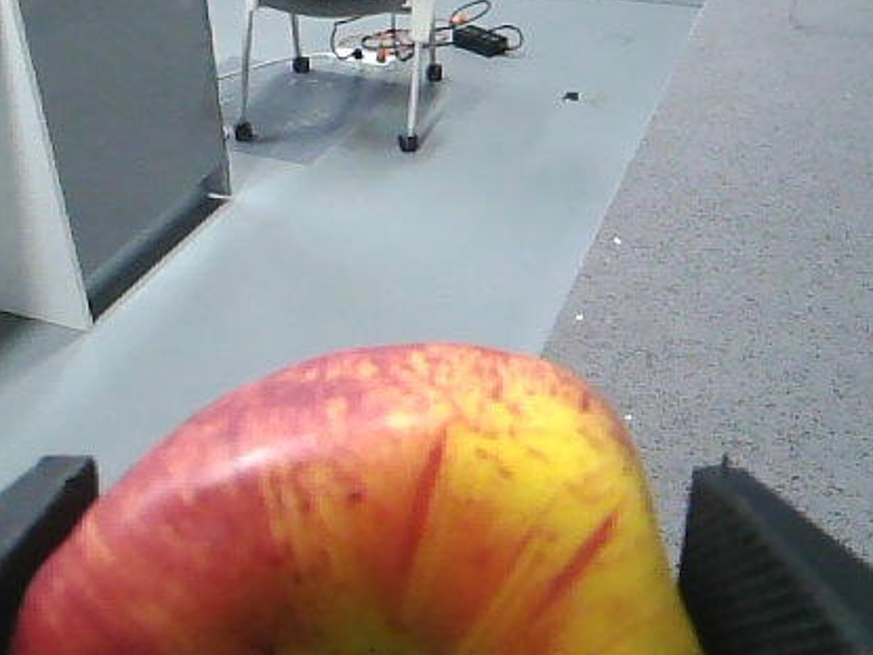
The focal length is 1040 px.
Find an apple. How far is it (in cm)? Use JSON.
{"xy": [362, 502], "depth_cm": 9.1}
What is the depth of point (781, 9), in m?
1.347
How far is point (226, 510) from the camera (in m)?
0.092
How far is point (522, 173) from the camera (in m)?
2.759
